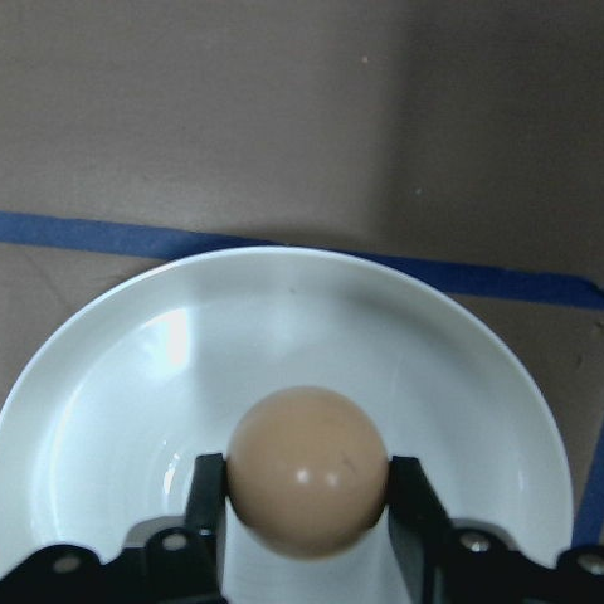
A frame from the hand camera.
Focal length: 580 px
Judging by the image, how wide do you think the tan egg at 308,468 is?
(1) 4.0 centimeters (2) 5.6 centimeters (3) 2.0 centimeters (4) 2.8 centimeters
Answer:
1
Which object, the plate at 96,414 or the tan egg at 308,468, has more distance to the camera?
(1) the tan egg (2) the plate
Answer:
2
